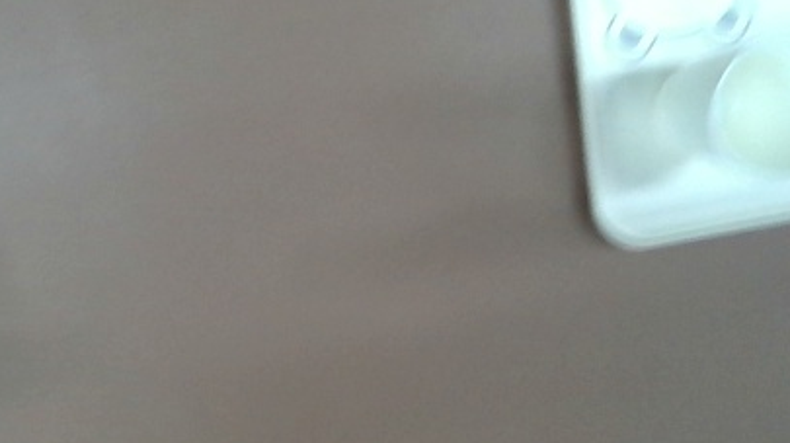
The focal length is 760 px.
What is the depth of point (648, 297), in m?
0.505
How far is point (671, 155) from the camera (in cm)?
48.5
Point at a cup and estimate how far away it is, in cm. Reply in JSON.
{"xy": [765, 108], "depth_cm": 43.5}
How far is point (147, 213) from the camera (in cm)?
48.5
